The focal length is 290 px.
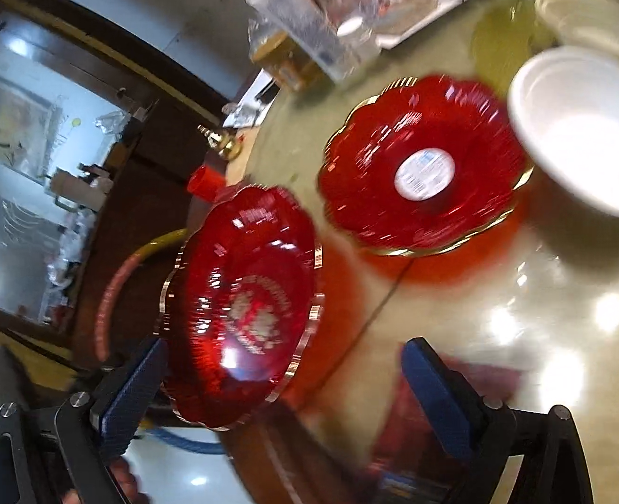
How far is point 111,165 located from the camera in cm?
96.7

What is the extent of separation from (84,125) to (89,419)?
1.461 meters

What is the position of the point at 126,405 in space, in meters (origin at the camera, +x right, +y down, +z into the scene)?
(-0.056, 0.048, 0.067)

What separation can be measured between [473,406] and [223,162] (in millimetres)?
530

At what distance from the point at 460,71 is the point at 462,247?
0.209 meters

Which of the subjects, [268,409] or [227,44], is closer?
[268,409]

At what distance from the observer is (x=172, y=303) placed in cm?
27.7

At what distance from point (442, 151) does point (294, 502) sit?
298 mm

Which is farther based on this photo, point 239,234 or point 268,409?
point 239,234

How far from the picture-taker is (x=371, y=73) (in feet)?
1.086

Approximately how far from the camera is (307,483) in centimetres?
18.4

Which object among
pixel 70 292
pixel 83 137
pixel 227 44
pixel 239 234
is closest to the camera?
pixel 239 234

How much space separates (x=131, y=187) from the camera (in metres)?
1.007

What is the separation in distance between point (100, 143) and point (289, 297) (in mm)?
1312

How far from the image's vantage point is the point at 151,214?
3.464ft

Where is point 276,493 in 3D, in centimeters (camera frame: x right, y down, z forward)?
(-2.4, 21.6, 19.3)

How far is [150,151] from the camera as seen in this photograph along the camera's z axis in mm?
1097

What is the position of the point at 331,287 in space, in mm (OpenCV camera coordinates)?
(20, 30, 253)

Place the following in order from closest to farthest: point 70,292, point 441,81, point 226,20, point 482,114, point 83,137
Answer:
point 482,114
point 441,81
point 70,292
point 83,137
point 226,20

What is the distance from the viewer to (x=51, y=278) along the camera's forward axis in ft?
2.641

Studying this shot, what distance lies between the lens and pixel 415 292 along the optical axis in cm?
20.4

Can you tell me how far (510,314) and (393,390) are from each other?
96mm

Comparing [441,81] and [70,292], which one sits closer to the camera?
[441,81]
